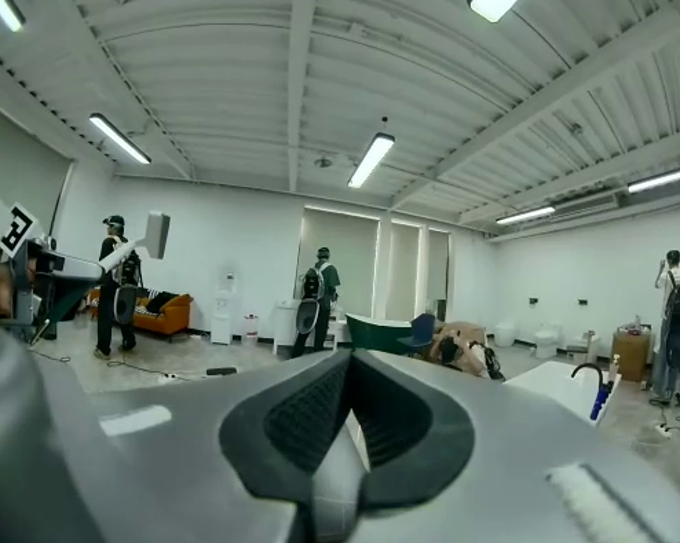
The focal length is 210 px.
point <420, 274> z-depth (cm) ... 422
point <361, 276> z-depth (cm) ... 400
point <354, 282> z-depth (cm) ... 396
